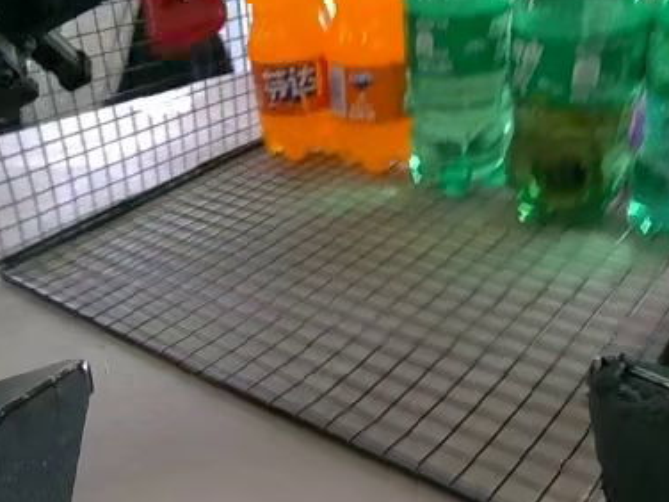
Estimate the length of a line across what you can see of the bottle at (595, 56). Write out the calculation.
Physical size ≈ 5.6 cm
Opposite edges: (512, 55), (644, 57)
Size in the image = √((644 − 512)² + (57 − 55)²) = 132 px
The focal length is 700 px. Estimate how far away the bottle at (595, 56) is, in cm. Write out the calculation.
Distance = focal length × physical size / size in the image = 700 × 5.6 / 132 = 29.7 cm
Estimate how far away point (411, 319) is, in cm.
30.4
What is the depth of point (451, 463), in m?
0.231
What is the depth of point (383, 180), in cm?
43.5
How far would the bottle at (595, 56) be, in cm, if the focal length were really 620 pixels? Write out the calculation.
Distance = focal length × physical size / size in the image = 620 × 5.6 / 132 = 26.3 cm
